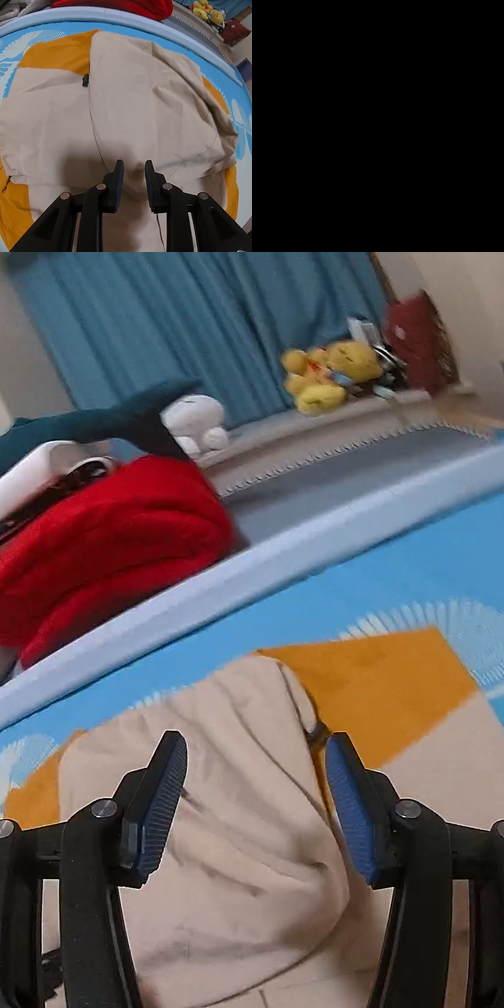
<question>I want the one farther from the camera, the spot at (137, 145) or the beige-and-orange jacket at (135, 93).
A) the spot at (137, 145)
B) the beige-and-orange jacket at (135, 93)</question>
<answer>B)</answer>
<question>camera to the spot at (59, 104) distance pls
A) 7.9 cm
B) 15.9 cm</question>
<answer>B)</answer>
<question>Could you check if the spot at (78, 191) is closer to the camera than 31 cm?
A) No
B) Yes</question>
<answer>B)</answer>
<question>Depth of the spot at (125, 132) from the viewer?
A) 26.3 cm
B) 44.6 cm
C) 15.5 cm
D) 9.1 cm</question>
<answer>C)</answer>
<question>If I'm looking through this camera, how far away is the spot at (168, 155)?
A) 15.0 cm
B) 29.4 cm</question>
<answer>A)</answer>
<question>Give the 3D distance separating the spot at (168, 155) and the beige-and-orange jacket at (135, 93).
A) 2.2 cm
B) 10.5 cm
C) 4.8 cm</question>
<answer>B)</answer>
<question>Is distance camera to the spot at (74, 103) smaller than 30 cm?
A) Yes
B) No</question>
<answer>A)</answer>
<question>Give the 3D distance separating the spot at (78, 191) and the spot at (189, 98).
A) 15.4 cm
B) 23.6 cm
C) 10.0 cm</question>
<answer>B)</answer>
